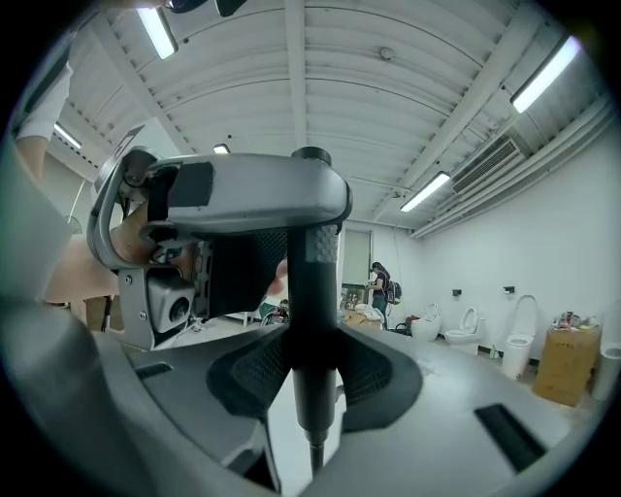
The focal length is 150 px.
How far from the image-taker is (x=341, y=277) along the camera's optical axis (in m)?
3.859

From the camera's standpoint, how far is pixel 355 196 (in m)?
3.306

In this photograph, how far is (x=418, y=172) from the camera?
77.06 inches

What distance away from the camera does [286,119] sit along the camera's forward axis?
1.658 metres

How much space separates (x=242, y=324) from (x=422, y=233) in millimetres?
5295

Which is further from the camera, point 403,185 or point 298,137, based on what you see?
point 403,185

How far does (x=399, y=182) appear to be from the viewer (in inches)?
100.30

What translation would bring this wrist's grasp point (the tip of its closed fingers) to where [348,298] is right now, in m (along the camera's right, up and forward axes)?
(1.020, -1.374, 3.795)

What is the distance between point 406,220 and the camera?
385.4 centimetres

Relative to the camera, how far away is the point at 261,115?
157.2 cm

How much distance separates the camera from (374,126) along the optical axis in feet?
5.282

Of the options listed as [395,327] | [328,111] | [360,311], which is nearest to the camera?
[328,111]

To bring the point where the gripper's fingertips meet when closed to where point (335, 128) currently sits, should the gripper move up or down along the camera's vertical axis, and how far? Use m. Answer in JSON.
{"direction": "up", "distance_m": 1.748}

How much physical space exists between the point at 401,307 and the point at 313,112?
4644 mm

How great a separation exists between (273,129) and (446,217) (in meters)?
3.855

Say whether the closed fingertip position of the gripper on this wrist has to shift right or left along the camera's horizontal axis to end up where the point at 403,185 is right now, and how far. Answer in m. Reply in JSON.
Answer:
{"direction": "right", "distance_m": 1.731}

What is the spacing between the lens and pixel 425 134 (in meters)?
1.470

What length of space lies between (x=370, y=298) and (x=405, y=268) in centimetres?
134.0

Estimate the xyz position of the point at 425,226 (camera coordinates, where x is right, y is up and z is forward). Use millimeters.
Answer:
(2940, 534, 3258)

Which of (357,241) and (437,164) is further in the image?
(357,241)

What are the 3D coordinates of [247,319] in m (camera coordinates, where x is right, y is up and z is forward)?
(-1.643, -1.856, 3.358)

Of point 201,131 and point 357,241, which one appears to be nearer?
point 201,131

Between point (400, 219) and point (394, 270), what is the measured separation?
146.6cm

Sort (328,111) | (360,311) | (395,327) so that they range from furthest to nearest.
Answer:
(395,327) > (360,311) > (328,111)

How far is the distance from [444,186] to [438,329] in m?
3.188

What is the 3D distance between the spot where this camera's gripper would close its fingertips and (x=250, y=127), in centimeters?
266.6

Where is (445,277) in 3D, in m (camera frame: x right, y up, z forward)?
(3.289, -0.739, 2.851)
